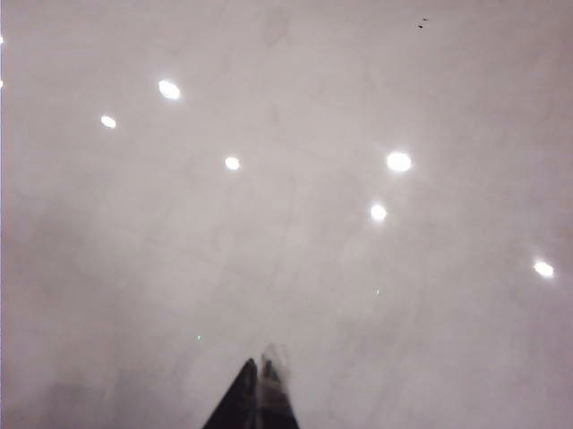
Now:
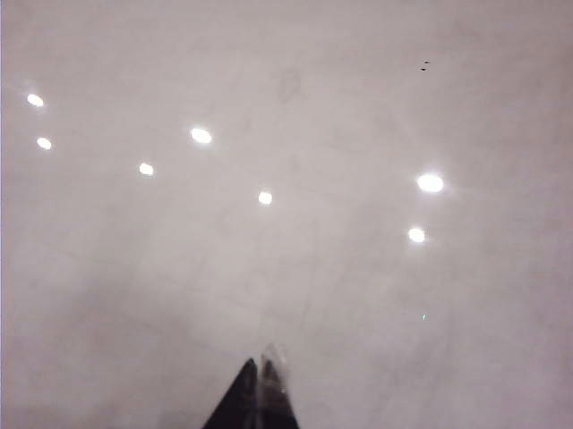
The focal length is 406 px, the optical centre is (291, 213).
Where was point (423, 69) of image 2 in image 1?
[420, 26]
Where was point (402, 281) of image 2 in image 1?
[377, 248]
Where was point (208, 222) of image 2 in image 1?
[175, 172]
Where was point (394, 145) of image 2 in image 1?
[382, 105]
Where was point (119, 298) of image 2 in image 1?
[71, 245]
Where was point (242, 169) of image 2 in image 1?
[216, 116]
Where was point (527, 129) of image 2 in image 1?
[519, 100]
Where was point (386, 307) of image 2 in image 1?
[358, 273]
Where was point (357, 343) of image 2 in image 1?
[326, 308]
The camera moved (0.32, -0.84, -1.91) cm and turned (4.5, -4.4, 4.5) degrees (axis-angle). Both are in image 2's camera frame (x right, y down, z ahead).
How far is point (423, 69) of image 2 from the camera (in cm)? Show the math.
In image 1: (420, 26)
Lens distortion: small
With the camera's turn undone = (420, 26) rotated by (-4.5, 4.4, -4.5) degrees = (436, 49)
Parallax in y = 49 − 69 = -20 px
Pixels from centre = 49 − 213 = -164 px
Depth = (focal length × move down − pixels from centre × move ahead) ÷ parallax = (406 × (-0.84) − (-164) × (-1.91)) ÷ (-20) = (-341.04 − 313.24) ÷ (-20) = -654.28 ÷ (-20) = 32.7 cm
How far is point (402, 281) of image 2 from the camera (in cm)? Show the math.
In image 1: (377, 248)
Lens distortion: small
With the camera's turn undone = (377, 248) rotated by (-4.5, 4.4, -4.5) degrees = (415, 273)
Parallax in x = 415 − 402 = 13 px
Pixels from centre = 415 − 291 = 124 px
Depth = (focal length × move right − pixels from centre × move ahead) ÷ parallax = (406 × 0.32 − 124 × (-1.91)) ÷ 13 = (129.92 − (-236.84)) ÷ 13 = 366.76 ÷ 13 = 28.2 cm
